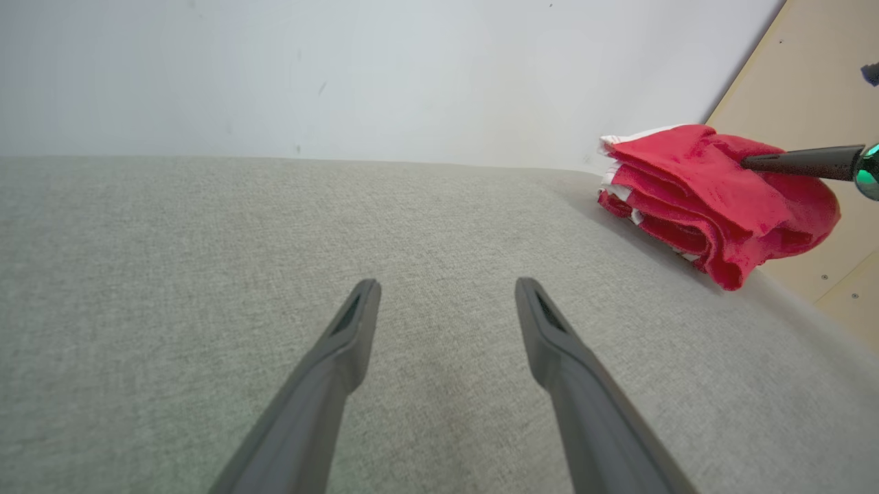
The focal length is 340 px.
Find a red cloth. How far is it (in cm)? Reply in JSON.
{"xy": [739, 217], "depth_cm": 24.9}
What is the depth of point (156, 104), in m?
0.379
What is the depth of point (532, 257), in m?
0.219
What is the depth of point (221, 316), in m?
0.119
